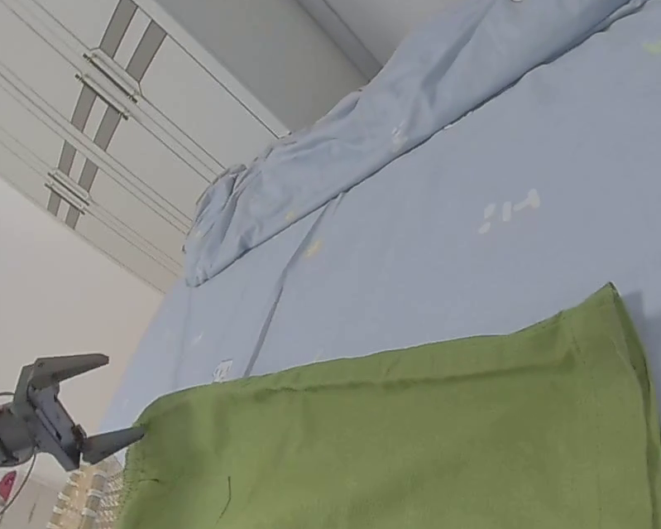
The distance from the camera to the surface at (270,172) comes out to 88 cm.
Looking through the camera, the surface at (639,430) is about 12 cm away.
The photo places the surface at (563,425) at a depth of 15 cm.
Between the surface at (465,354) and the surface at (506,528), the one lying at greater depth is the surface at (465,354).
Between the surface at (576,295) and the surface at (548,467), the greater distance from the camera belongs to the surface at (576,295).
